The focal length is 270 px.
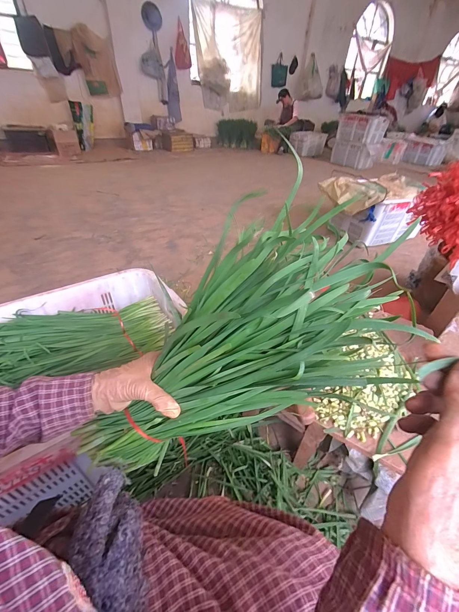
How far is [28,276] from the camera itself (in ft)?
5.004

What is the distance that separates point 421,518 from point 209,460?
731mm

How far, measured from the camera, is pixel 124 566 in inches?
10.93

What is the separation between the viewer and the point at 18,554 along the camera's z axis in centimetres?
19.1

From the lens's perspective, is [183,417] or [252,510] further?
[252,510]

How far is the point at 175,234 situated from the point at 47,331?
4.915 feet

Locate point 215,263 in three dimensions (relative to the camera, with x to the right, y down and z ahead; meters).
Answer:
(-0.017, -0.049, 0.307)

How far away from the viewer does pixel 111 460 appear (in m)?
0.390

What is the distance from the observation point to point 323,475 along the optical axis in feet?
2.496

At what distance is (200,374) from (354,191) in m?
2.063

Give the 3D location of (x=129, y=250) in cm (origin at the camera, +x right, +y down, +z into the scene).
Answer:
(-68.3, -37.7, 181.5)

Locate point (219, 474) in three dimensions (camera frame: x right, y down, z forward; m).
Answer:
(-0.027, 0.480, 0.755)

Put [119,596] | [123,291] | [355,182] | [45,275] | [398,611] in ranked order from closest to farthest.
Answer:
[398,611]
[119,596]
[123,291]
[45,275]
[355,182]

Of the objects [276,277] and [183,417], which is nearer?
[276,277]

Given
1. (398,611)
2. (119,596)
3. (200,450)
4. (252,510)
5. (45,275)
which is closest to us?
(398,611)

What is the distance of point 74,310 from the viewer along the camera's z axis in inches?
32.81

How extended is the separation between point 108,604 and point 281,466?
0.606 m

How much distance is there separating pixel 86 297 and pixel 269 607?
831mm

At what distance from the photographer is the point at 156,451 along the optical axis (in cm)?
39.6

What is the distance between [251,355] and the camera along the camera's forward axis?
0.306m

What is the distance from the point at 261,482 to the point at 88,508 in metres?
0.543

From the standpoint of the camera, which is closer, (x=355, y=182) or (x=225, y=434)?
(x=225, y=434)

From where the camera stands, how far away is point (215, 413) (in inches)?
12.72
